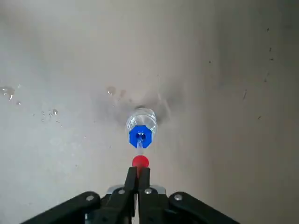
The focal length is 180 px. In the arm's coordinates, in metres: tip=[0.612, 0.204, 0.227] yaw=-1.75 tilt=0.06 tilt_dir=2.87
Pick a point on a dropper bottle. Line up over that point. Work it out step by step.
Dropper bottle: pixel (139, 128)
Where the gripper would land: (144, 135)
Error right in the image ≈ -0.008 m
Error up in the image ≈ 0.010 m
Image right, in the arm's axes = (cos(yaw), sin(yaw)) = (cos(-1.75), sin(-1.75)) = (-0.178, -0.984)
Image up, in the arm's axes = (-sin(yaw), cos(yaw)) = (0.984, -0.178)
Move = error right × image right + error up × image up = -0.008 × (-0.178, -0.984) + 0.010 × (0.984, -0.178) = (0.011, 0.006) m
Target = tip + move = (0.612, 0.204) + (0.011, 0.006) = (0.623, 0.210) m
Distance to move = √(0.011² + 0.006²) = 0.013 m
Lined up before the move (within 0.02 m)? 0.013 < 0.02, so yes
